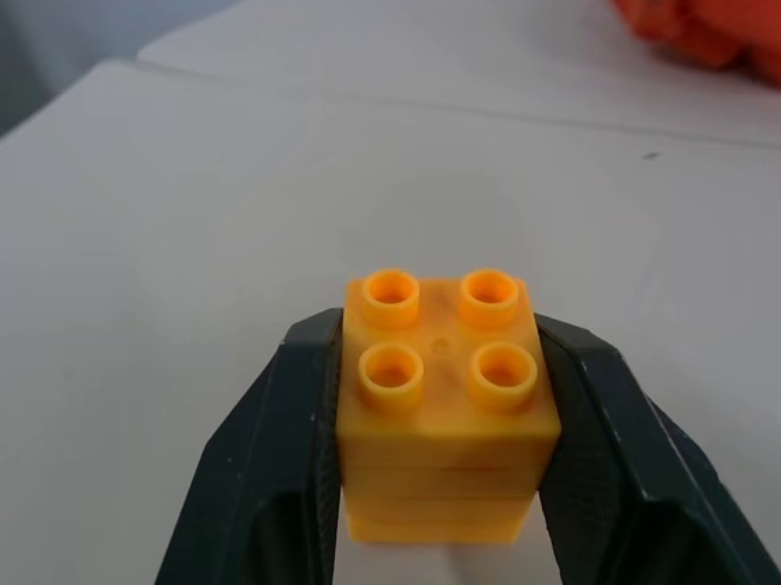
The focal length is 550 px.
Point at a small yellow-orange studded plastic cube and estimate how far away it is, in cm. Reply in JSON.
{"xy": [446, 406], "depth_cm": 7.6}
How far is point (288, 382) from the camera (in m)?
0.071
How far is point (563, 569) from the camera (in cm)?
7.8
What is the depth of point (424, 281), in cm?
9.4
